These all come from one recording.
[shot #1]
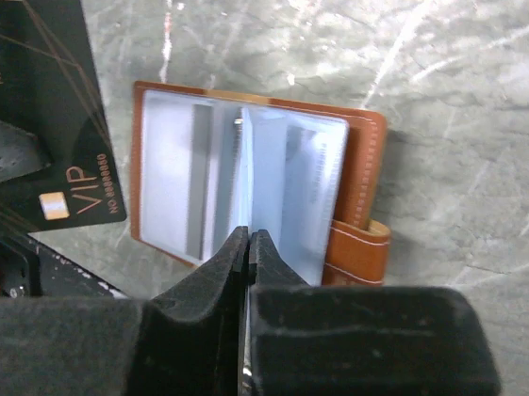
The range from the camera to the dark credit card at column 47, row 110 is 131 mm.
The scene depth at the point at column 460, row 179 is 143 mm.
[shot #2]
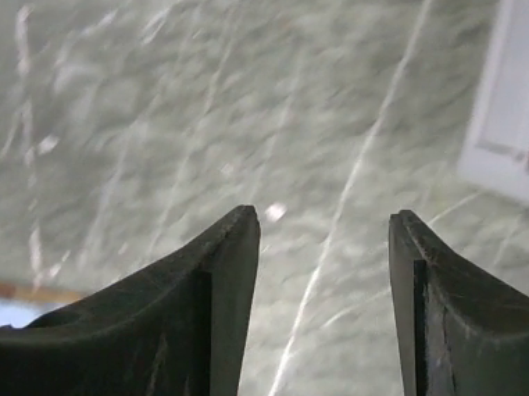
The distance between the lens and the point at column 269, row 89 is 244 mm.
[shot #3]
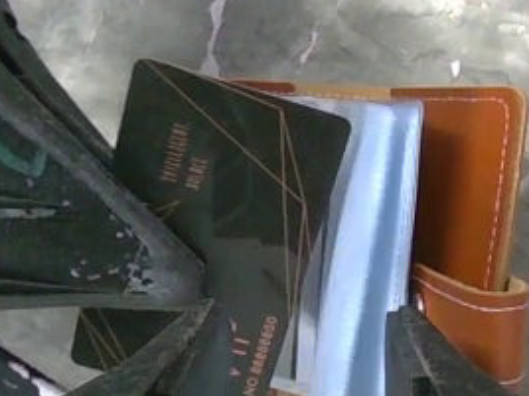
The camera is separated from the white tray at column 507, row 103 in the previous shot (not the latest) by 191 mm.
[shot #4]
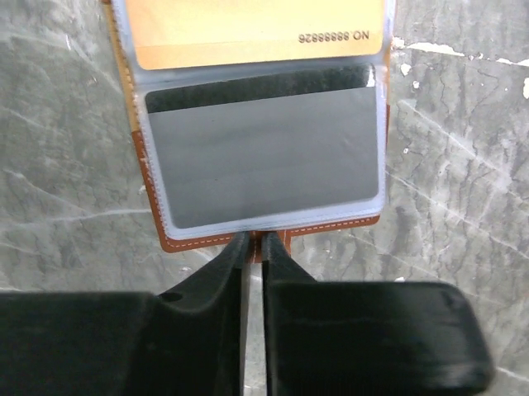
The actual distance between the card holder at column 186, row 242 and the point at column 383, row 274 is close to 107 mm.
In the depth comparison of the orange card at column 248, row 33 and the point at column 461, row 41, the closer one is the orange card at column 248, row 33.
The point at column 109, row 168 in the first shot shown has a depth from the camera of 143 mm.
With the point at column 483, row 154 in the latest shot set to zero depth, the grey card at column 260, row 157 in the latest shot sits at -30 mm.
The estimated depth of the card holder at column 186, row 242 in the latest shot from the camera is 135 mm.
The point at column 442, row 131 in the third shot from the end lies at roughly 232 mm from the camera.
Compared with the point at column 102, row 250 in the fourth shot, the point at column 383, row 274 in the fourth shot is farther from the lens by 25 mm.
